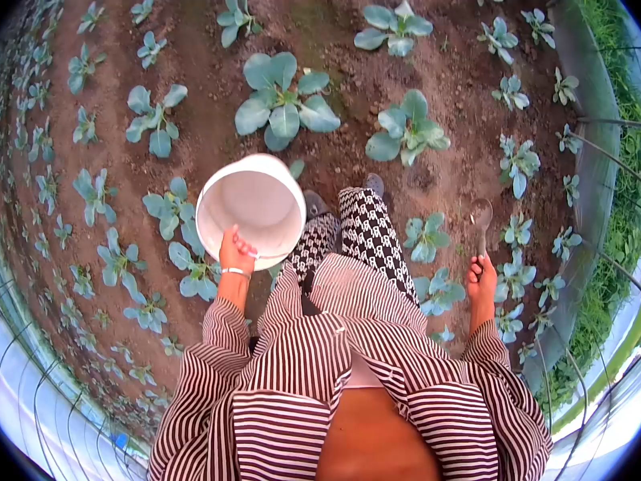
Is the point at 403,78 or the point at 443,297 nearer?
the point at 403,78

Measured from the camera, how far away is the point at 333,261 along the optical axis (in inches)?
20.97

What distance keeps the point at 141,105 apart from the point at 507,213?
2018 millimetres

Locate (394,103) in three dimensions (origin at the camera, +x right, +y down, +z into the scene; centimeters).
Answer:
(34.3, -62.4, 96.0)

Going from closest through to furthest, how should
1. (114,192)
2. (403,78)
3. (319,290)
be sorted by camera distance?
(319,290)
(403,78)
(114,192)

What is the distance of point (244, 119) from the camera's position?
0.88 m

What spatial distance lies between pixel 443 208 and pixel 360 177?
468 millimetres

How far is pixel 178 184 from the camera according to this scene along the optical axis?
3.191 ft

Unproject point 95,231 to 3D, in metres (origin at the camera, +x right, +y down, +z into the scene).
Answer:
(-1.617, -0.039, 1.208)

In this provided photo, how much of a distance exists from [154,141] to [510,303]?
2486mm

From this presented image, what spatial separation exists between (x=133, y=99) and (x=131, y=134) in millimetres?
181

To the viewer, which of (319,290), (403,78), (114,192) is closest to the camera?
(319,290)

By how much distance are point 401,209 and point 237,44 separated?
3.816 feet

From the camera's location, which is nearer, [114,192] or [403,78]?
[403,78]

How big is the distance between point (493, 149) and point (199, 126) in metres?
1.56

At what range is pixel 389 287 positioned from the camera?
49.6cm

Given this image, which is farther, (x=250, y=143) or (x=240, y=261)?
(x=250, y=143)

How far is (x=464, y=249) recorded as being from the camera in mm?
1315

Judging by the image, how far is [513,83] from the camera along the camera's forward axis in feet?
2.46

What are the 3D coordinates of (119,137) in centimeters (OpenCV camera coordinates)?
(-118.2, -58.3, 97.7)

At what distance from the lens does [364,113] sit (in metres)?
1.03

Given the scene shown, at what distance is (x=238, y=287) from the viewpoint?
0.45 meters

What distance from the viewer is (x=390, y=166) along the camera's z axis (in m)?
1.10
